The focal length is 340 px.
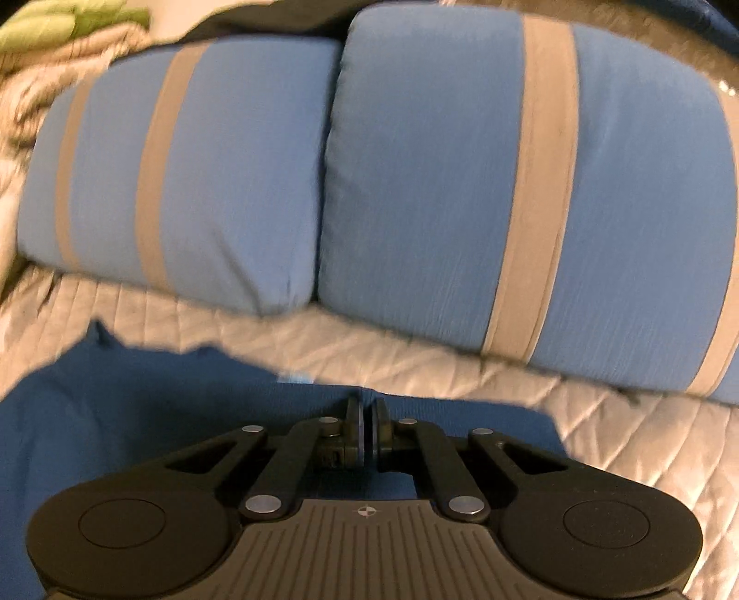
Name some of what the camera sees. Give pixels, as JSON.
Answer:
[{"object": "blue garment", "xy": [162, 406]}]

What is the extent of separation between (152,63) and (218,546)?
47.8 cm

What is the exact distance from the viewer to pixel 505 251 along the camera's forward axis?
0.237 metres

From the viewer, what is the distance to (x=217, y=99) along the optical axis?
269 mm

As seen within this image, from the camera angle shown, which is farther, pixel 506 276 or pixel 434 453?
pixel 506 276

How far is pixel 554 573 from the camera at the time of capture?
0.121ft

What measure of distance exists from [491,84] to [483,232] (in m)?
0.119

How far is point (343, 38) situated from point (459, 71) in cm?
15.2

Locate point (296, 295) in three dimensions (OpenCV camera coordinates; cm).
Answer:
(-6.5, -2.6, 32.0)

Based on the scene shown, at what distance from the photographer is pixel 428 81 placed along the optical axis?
0.716ft

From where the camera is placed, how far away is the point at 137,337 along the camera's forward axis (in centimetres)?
31.9

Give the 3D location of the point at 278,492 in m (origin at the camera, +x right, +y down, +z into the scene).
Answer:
(-0.017, 0.033, 0.061)

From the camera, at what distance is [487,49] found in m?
0.197

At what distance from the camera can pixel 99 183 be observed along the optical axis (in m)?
0.305

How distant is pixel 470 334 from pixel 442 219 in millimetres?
95

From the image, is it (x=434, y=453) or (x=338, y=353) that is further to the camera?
(x=338, y=353)

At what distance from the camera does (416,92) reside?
0.734 ft

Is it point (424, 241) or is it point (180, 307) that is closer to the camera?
point (424, 241)
